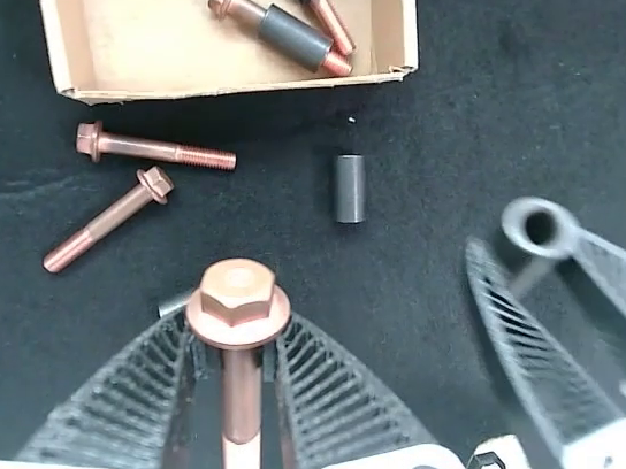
Q1. Compare the depth of the held bolt located at x=234, y=409 and the loose sleeve located at x=350, y=189. Which is farther?
A1. The loose sleeve

Q2. Distance, the loose sleeve located at x=350, y=189 to pixel x=455, y=399?
A2. 13.5 centimeters

Q3. Give me the direct distance from pixel x=2, y=318 to pixel x=351, y=156.
A3. 19.1 centimeters

Q4. The held bolt located at x=234, y=409 from the tabletop located at x=521, y=77, distance?
A4. 23.0 centimeters

Q5. Camera distance of the tabletop located at x=521, y=77?
A5. 27.6 centimeters

